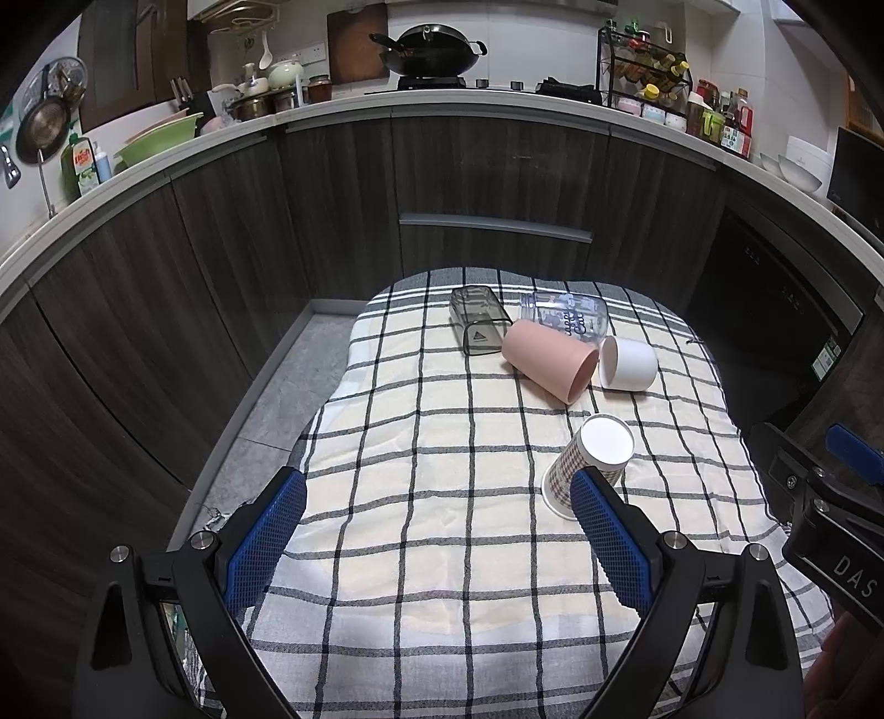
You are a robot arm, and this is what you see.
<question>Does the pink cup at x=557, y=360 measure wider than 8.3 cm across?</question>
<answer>No.</answer>
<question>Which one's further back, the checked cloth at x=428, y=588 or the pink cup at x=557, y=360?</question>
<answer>The pink cup.</answer>
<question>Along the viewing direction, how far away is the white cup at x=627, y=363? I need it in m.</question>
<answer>0.364 m.</answer>
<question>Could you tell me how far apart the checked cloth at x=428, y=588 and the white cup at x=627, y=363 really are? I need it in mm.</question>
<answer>329 mm.</answer>
